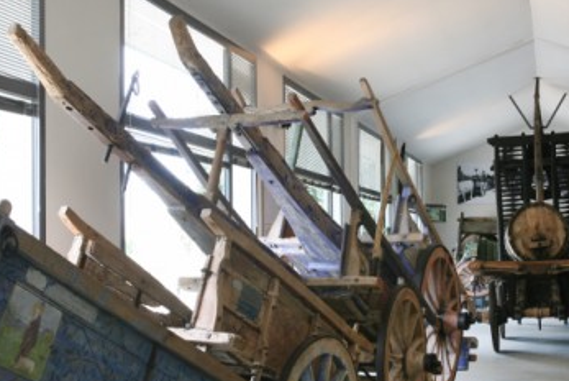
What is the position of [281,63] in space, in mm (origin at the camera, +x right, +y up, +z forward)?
(-20, 1229, 7776)

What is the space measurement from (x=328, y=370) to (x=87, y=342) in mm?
1640

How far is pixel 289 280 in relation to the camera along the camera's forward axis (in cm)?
329

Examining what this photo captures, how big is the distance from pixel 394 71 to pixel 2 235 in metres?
8.17

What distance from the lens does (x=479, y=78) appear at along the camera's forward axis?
11.7 metres

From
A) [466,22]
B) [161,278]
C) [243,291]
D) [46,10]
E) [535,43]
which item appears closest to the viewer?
[243,291]

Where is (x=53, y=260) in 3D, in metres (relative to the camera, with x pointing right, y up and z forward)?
(-0.55, -0.17, 1.91)

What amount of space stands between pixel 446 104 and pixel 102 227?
862 cm

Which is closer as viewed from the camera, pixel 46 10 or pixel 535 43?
pixel 46 10

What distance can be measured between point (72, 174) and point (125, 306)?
238 cm

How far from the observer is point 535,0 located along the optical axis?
359 inches

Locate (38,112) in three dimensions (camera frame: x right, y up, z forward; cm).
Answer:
(-127, 40, 422)

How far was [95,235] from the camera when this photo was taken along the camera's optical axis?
3.17m

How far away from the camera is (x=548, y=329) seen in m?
11.0

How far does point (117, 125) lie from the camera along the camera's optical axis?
2.90 m

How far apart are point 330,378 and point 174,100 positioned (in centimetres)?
286

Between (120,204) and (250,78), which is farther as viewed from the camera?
(250,78)

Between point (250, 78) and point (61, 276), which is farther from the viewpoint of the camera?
point (250, 78)

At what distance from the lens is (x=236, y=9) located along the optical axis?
6348 mm

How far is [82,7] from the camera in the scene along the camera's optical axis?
4.64m

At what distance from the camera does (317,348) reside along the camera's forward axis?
3.28m

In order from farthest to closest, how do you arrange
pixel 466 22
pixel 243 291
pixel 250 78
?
pixel 466 22
pixel 250 78
pixel 243 291

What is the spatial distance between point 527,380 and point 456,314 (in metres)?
1.42
